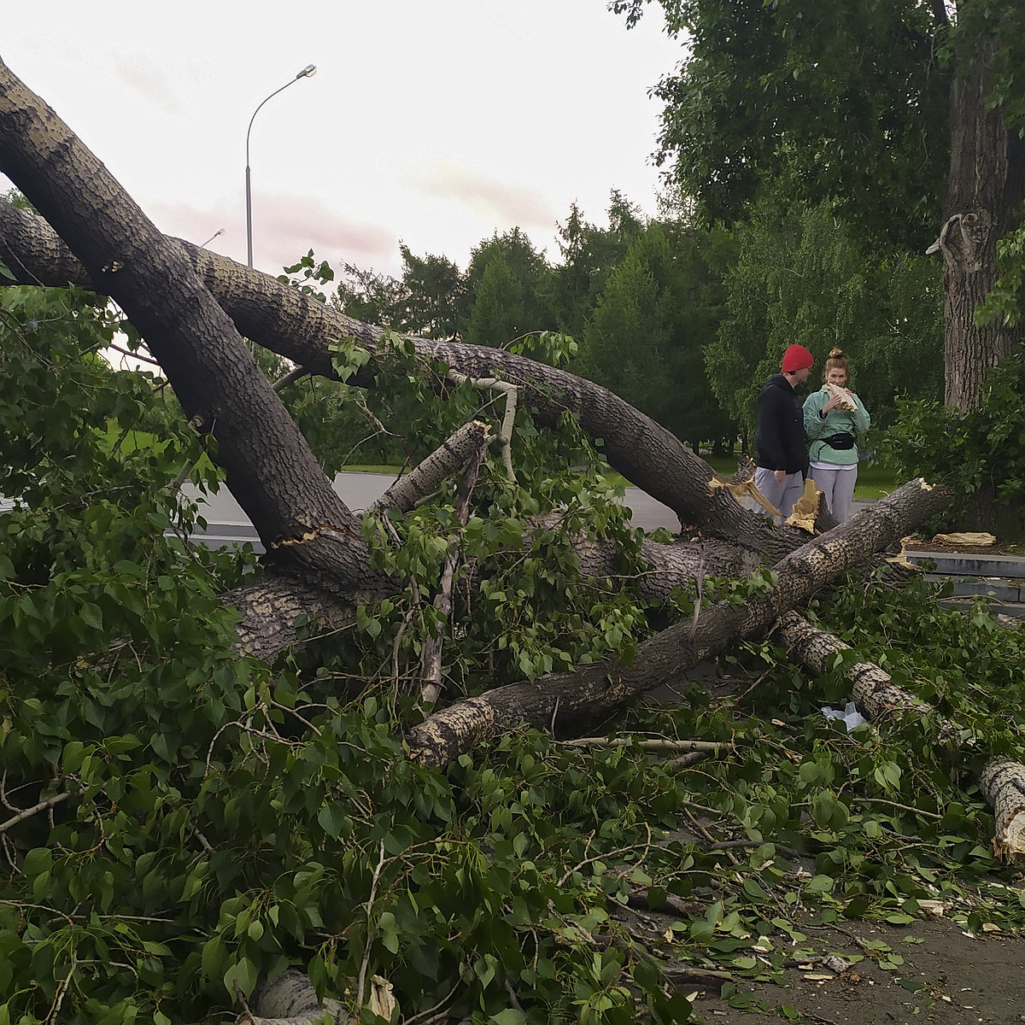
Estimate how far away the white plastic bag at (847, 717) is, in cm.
430.9
